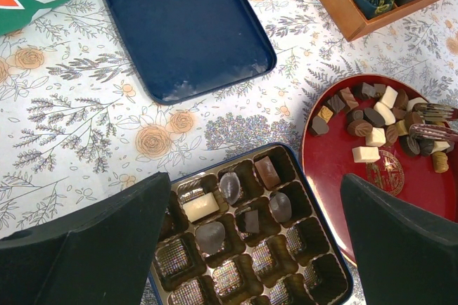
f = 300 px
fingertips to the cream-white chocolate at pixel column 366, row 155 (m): 0.316
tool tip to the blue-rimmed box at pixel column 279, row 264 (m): 0.222
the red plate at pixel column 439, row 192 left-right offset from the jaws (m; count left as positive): -0.285
